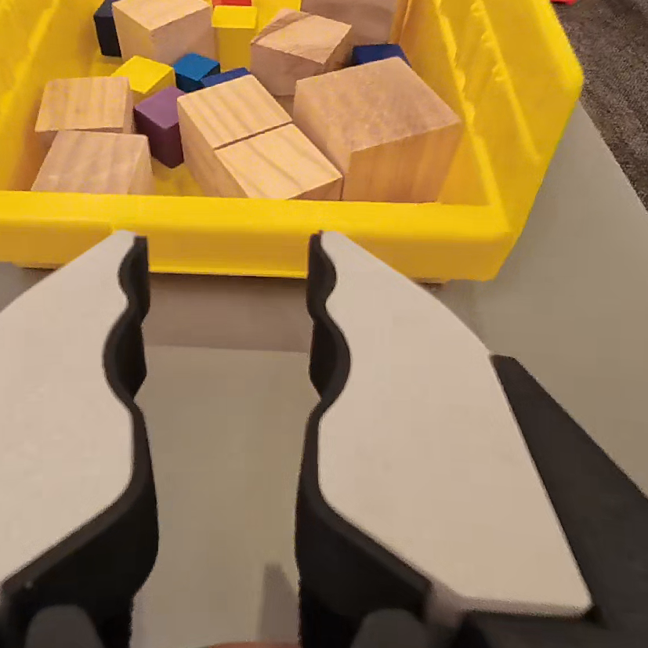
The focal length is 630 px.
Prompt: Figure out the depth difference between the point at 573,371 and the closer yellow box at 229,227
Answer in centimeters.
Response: 4.0 cm

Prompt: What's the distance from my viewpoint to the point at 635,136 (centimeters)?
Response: 148.1 cm

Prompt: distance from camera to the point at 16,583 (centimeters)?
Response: 6.0 cm

